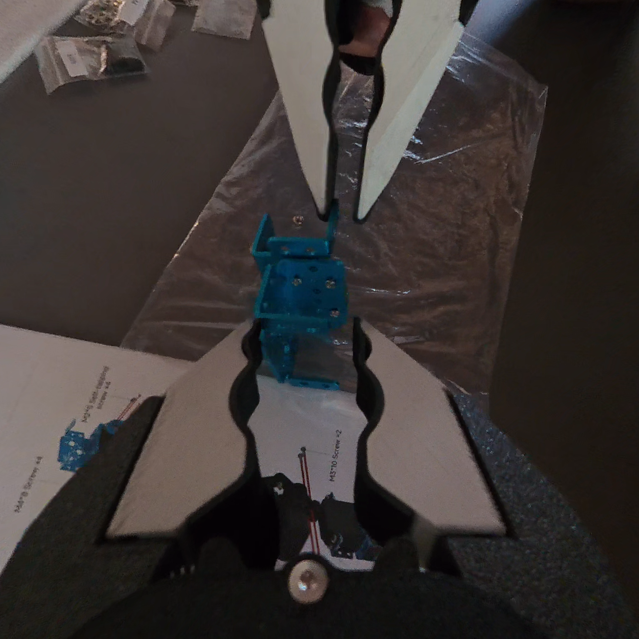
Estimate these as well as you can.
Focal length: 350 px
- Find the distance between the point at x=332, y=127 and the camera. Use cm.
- 13.3 centimeters.
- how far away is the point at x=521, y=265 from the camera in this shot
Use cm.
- 21.5 centimeters.
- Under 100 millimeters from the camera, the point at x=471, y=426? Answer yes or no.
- Yes.
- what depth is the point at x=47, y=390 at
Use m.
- 0.150 meters.
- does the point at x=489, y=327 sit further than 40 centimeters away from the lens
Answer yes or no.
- No.
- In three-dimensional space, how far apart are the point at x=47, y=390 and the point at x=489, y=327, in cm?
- 21.9 centimeters.
